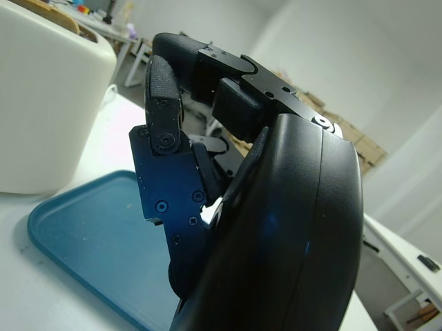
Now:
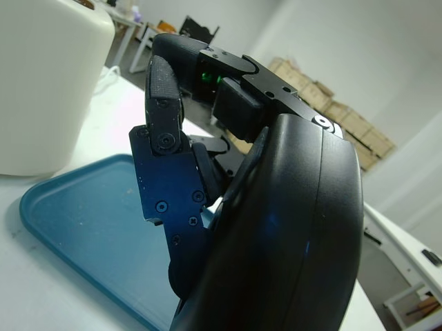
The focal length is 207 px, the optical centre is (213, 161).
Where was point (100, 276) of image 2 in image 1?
[103, 289]
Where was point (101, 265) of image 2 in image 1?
[104, 278]
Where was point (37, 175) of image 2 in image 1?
[42, 193]
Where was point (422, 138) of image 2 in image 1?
[412, 145]
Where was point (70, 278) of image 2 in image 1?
[76, 291]
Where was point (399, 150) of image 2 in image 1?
[391, 157]
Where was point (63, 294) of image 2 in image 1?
[69, 306]
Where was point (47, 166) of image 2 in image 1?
[52, 184]
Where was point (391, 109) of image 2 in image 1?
[381, 118]
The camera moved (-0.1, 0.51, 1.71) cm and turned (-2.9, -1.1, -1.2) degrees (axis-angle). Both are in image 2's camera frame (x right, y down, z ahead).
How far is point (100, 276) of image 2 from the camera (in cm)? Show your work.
Same point in image 1: (103, 289)
Lens distortion: small
With the camera's turn undone = (103, 289) rotated by (2.9, 1.1, 1.2) degrees = (109, 272)
Parallax in x = 109 - 100 = 9 px, too small to triangulate
Estimated depth ≈ 17.8 cm
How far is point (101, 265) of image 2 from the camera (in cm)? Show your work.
Same point in image 1: (104, 278)
Lens distortion: small
With the camera's turn undone = (104, 278) rotated by (2.9, 1.1, 1.2) degrees = (110, 261)
Parallax in x = 110 - 101 = 9 px, too small to triangulate
Estimated depth ≈ 18.5 cm
